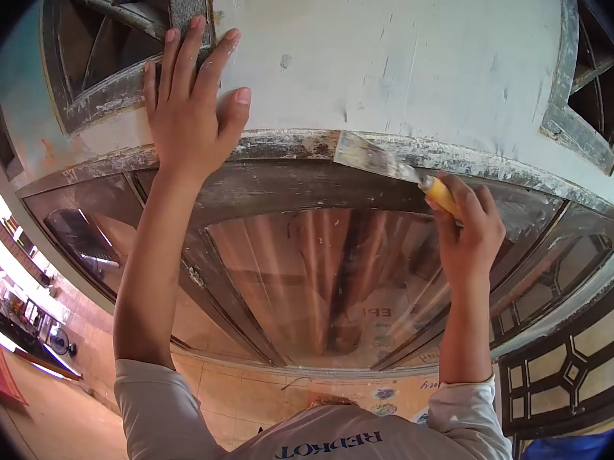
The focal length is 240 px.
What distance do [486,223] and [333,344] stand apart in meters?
1.718

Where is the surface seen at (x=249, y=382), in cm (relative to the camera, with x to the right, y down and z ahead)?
(-49.1, 129.6, 165.5)

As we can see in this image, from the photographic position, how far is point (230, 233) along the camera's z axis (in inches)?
27.80

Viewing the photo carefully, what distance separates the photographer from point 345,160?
18.4cm

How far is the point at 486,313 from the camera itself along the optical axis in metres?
0.231

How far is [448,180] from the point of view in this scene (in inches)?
7.91

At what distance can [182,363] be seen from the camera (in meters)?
1.844

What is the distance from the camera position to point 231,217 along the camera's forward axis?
33.8 centimetres

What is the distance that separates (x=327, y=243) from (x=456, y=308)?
0.496 metres

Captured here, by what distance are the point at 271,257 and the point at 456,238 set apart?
665mm

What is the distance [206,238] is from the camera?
15.62 inches

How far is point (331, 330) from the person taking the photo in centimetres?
155.2

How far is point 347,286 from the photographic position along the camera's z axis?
1087 mm

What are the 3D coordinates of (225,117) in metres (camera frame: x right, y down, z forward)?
(-0.075, -0.104, 0.191)

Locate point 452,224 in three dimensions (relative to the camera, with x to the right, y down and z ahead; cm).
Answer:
(15.4, -0.6, 21.6)
